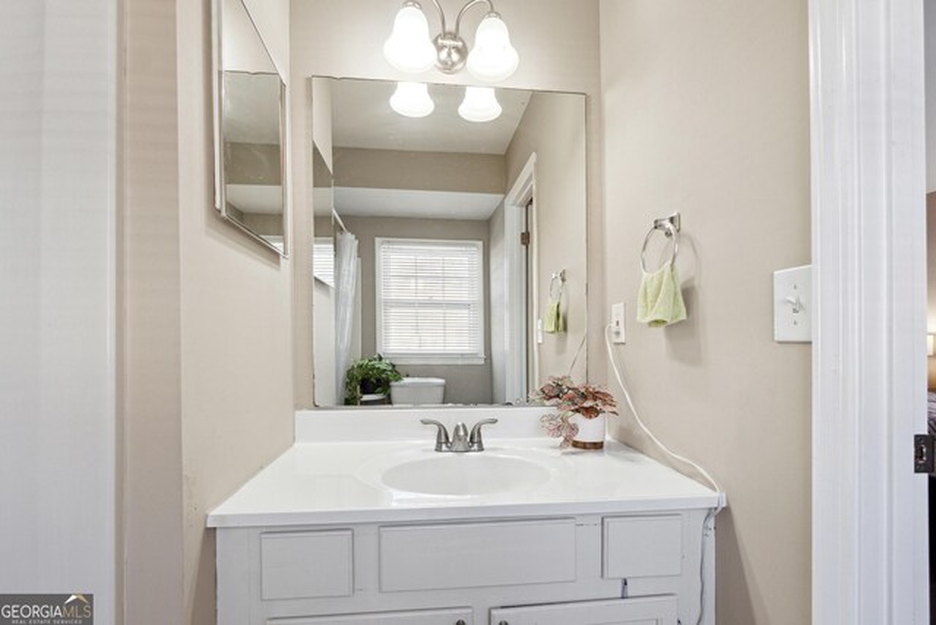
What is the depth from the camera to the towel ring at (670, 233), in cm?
115.5
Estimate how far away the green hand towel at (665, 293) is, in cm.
112.0
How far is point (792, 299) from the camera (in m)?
0.809
